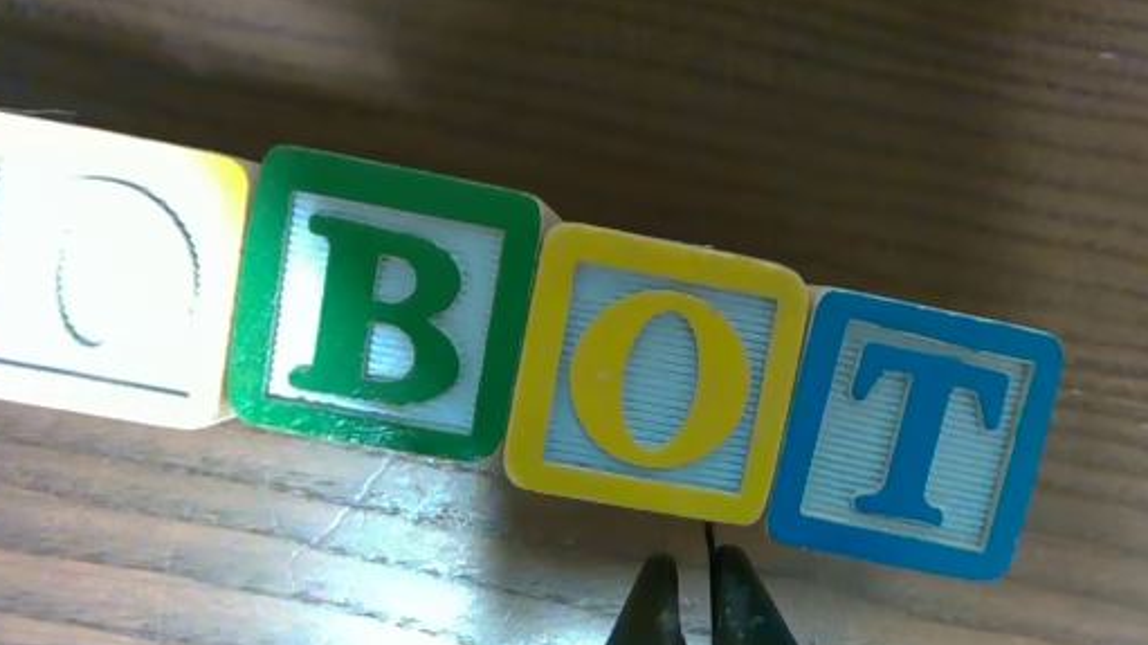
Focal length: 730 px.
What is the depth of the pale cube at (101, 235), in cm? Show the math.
Actual span ≈ 2.9 cm
Endpoints: (83, 411), (112, 134)
Apparent span = √((112 − 83)² + (411 − 134)²) = 279 px
Depth = focal length × actual span / apparent span = 730 × 2.9 / 279 = 7.6 cm
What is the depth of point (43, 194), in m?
0.07
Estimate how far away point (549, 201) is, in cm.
10.6
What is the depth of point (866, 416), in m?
0.08
